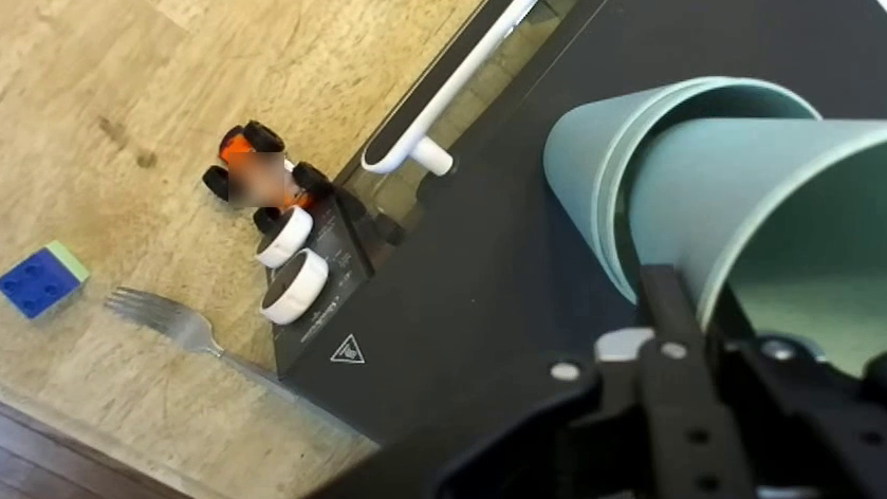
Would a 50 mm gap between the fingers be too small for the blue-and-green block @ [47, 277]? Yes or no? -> no
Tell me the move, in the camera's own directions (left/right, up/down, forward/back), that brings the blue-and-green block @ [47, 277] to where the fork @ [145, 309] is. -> right: 36 mm, down: 25 mm, forward: 51 mm
